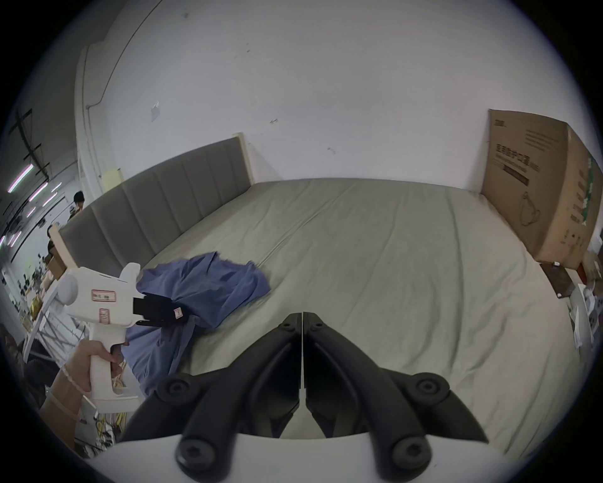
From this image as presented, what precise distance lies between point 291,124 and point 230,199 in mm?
586

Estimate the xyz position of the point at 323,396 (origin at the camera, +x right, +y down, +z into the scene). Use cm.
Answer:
(1.1, 8.1, 7.0)

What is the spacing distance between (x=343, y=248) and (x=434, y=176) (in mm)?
788

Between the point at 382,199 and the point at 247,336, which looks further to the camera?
the point at 382,199

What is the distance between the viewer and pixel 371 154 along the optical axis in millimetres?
853

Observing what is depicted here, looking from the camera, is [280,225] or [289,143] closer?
[280,225]

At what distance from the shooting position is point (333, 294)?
0.352 meters

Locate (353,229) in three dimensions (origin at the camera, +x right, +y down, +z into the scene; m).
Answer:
(0.160, -0.040, 0.532)

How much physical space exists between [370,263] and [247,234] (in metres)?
0.422

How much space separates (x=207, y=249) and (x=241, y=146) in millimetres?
805

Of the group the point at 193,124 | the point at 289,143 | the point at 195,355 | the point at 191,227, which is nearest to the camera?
the point at 195,355

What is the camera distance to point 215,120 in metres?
1.031

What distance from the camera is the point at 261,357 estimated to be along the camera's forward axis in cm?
6.3

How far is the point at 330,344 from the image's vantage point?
7.2 cm

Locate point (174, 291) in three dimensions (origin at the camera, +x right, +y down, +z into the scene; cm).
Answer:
(-35.8, 14.0, 40.6)

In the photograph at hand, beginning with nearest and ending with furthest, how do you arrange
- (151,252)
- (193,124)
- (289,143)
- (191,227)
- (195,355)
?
1. (195,355)
2. (151,252)
3. (191,227)
4. (289,143)
5. (193,124)

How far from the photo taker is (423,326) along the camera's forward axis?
0.811ft

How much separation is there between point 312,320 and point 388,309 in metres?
0.270

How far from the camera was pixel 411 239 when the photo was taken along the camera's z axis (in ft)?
1.466

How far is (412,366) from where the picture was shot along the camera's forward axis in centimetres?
19.9

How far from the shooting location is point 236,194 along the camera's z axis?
3.492 ft

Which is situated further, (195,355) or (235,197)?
(235,197)

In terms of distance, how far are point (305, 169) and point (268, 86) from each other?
585 millimetres
